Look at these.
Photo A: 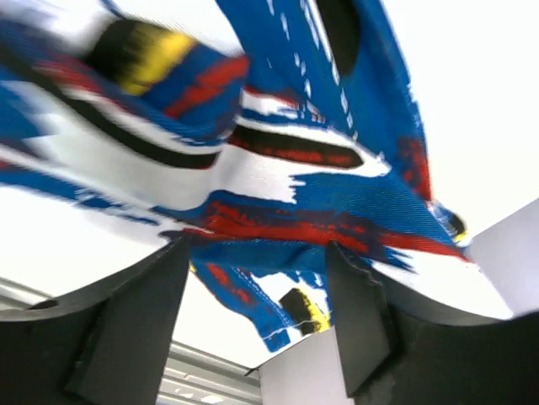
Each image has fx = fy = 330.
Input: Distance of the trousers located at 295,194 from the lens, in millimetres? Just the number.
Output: 171
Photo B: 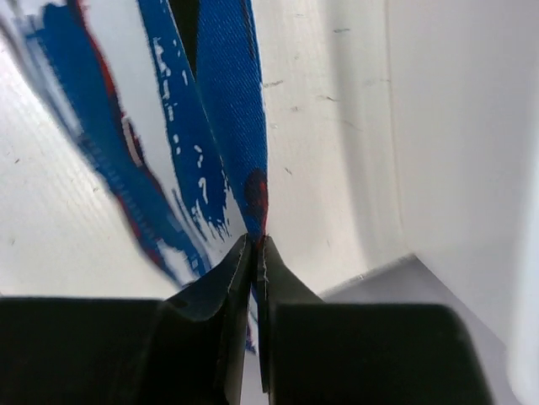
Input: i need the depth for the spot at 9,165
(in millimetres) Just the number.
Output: 204
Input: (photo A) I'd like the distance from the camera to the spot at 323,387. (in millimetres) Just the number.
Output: 303
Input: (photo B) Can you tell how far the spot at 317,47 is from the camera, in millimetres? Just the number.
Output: 227
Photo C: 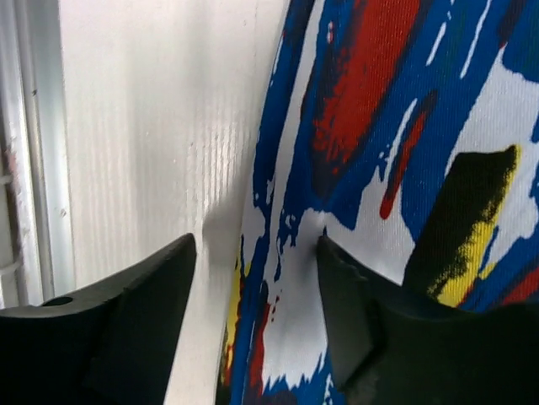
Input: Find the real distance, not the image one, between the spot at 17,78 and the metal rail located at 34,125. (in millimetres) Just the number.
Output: 22
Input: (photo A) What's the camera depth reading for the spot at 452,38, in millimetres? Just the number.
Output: 148
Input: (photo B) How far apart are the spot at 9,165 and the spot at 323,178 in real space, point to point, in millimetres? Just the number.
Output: 215
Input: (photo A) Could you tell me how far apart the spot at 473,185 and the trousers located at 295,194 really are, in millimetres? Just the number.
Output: 119
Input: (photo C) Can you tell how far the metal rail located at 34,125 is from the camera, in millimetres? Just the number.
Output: 158
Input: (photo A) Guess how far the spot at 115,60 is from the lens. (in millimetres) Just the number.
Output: 119
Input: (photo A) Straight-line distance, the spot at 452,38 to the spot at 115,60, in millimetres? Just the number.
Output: 144
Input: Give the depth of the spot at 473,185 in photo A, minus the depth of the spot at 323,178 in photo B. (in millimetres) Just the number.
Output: -61
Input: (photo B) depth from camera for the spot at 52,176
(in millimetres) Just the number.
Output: 213
